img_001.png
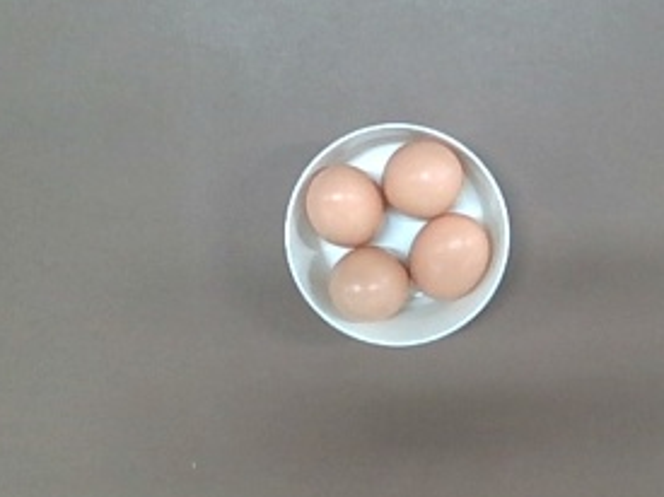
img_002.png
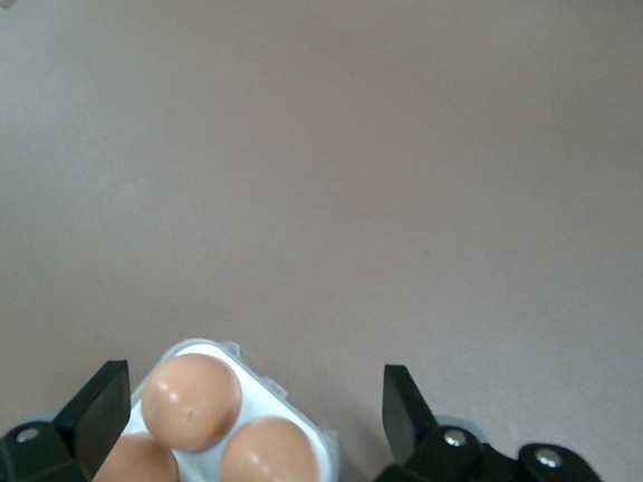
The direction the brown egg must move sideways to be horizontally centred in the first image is left.
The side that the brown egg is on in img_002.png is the left.
